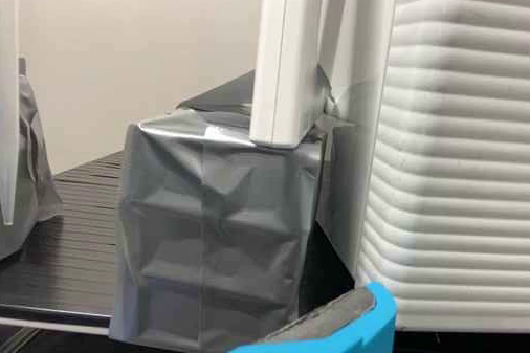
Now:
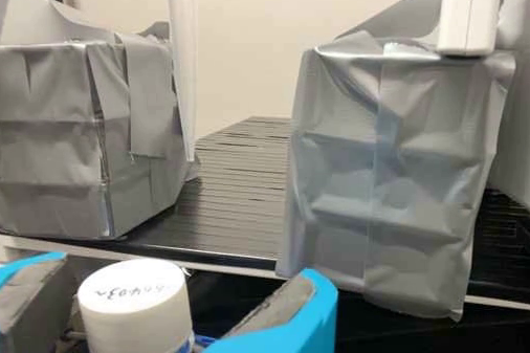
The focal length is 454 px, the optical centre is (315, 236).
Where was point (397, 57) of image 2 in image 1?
[217, 140]
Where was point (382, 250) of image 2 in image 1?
[215, 314]
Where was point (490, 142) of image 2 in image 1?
[305, 221]
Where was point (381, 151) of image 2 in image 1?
[207, 223]
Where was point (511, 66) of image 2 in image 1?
[317, 158]
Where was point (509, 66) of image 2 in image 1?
[315, 158]
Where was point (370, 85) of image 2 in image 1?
[193, 162]
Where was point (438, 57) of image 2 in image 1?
[253, 144]
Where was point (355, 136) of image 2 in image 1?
[182, 208]
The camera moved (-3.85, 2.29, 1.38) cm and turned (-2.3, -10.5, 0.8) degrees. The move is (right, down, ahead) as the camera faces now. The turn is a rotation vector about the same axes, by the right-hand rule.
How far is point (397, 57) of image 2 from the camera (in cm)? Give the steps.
Same point in image 1: (217, 140)
Lens distortion: small
Corrected for the turn = (217, 140) rotated by (2.3, 10.5, -0.8) degrees = (300, 124)
Disparity in x = 300 - 397 = -97 px
Pixels from centre = 300 - 315 = -15 px
Depth = (focal length * move right - pixels from centre * move ahead) / disparity = (454 * (-3.85) - (-15) * 1.38) / (-97) = (-1747.9 - (-20.7)) / (-97) = -1727.2 / (-97) = 17.8 cm
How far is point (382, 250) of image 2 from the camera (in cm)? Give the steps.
Same point in image 1: (215, 314)
Lens distortion: small
Corrected for the turn = (215, 314) rotated by (2.3, 10.5, -0.8) degrees = (301, 295)
Disparity in x = 301 - 382 = -81 px
Pixels from centre = 301 - 315 = -14 px
Depth = (focal length * move right - pixels from centre * move ahead) / disparity = (454 * (-3.85) - (-14) * 1.38) / (-81) = (-1747.9 - (-19.32)) / (-81) = -1728.58 / (-81) = 21.3 cm
